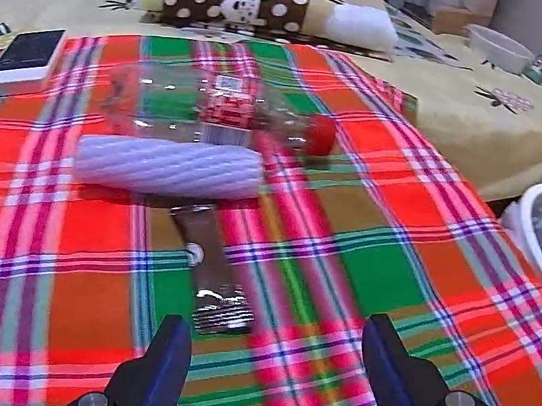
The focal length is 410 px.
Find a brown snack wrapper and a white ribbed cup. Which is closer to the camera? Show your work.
Brown snack wrapper: at (215, 277), depth ≈ 20.3 cm
White ribbed cup: at (169, 164), depth ≈ 22.7 cm
Compare the depths: 20.3 < 22.7
Answer: brown snack wrapper
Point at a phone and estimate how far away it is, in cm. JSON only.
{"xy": [26, 55], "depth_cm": 33.8}
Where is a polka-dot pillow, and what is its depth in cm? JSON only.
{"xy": [238, 2], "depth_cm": 69.4}
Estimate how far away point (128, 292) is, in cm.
19.0
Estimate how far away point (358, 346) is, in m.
0.192
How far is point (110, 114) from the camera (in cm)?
24.4
